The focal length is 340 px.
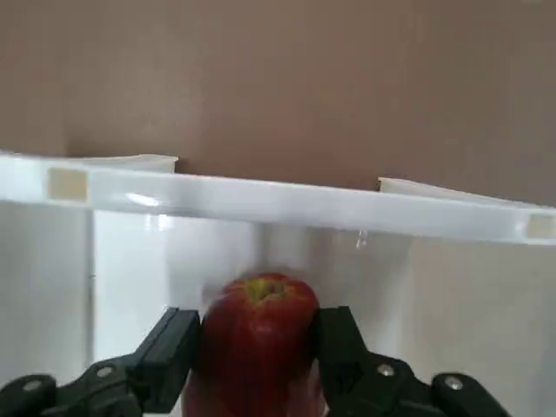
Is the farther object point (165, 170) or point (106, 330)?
point (106, 330)

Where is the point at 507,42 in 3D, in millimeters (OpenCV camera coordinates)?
(136, -102, 199)

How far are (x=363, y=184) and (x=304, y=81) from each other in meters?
0.070

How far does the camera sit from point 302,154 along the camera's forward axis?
19.8cm

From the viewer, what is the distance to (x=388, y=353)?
0.745 feet

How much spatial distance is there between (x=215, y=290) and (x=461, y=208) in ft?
0.499

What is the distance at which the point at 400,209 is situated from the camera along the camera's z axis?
9.3 cm

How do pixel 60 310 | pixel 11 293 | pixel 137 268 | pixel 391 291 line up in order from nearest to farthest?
pixel 11 293 < pixel 60 310 < pixel 137 268 < pixel 391 291

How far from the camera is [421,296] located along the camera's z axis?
8.06 inches

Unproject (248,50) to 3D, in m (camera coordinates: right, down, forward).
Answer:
(-0.018, -0.089, 0.185)

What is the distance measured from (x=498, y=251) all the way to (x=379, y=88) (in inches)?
4.31

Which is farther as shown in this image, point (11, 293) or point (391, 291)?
point (391, 291)

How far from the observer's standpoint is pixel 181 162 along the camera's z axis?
19.1 cm

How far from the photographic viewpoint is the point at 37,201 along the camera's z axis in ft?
0.276

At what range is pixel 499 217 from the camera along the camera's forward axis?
97mm

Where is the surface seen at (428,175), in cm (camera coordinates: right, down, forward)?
(9.2, -2.2, 20.8)

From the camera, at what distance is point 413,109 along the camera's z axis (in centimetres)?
20.0

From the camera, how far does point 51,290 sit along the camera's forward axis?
0.554 feet

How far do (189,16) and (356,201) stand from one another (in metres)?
0.151

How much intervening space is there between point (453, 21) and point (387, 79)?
0.165 ft

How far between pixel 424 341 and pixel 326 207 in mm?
153

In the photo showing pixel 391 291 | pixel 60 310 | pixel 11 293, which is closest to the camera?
pixel 11 293

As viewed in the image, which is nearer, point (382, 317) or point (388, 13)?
point (388, 13)
